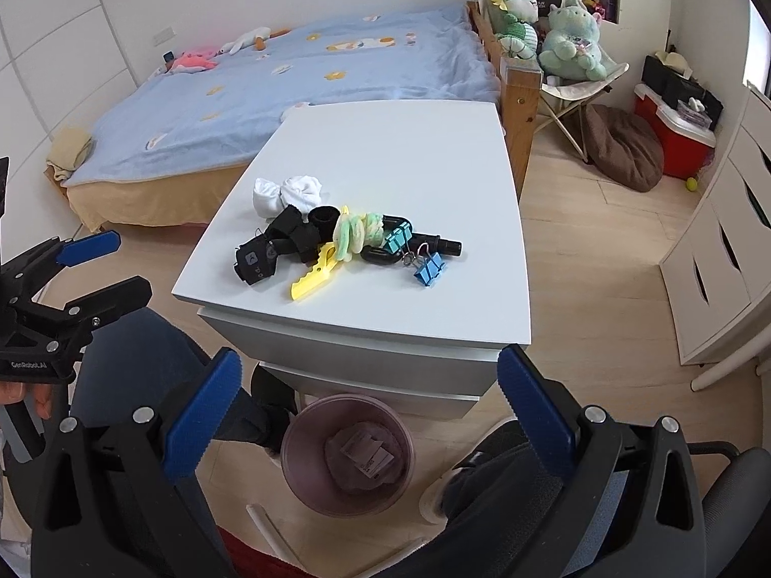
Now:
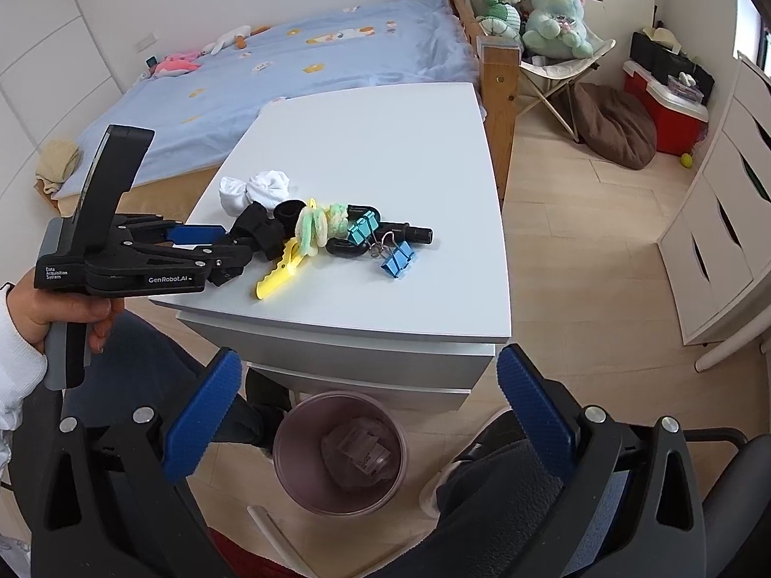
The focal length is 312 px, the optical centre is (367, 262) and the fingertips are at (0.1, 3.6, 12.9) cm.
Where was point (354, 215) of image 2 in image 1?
[389, 225]
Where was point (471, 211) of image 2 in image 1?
[495, 227]
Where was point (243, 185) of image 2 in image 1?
[277, 188]
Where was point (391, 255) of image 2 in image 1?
[424, 265]
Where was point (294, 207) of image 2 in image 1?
[329, 213]
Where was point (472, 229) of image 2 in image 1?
[496, 243]
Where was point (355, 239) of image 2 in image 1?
[391, 247]
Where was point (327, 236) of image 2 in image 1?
[363, 243]
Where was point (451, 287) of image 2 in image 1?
[477, 296]
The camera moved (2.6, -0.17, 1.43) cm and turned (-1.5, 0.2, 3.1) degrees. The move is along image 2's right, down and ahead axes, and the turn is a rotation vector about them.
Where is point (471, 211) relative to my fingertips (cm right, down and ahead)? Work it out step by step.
Same point in image 1: (495, 227)
Lens distortion: too large to triangulate
Estimated depth ~ 25.6 cm
Right of the camera ~ 9.0 cm
Down from the camera ~ -4.4 cm
Offset = (right, down, depth) - fingertips = (9.0, -4.4, 25.6) - (0.1, 3.6, 12.9) = (8.9, -8.0, 12.7) cm
Between the fingers? no
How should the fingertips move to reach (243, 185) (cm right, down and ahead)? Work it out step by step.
Same point in image 1: (277, 188)
Lens distortion: too large to triangulate
Estimated depth ~ 29.1 cm
Right of the camera ~ -12.4 cm
Down from the camera ~ -7.8 cm
Offset = (right, down, depth) - fingertips = (-12.4, -7.8, 29.1) - (0.1, 3.6, 12.9) = (-12.5, -11.4, 16.2) cm
Between the fingers? no
